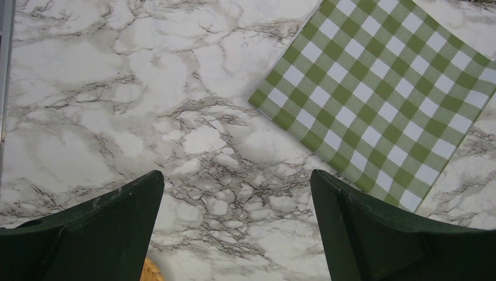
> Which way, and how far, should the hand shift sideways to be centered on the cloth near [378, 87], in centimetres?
20.6 centimetres to the right
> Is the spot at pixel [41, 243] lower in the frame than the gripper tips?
yes
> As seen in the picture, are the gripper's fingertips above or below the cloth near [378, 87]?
below
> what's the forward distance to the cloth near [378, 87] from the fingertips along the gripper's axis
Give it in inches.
approximately 9.2 inches
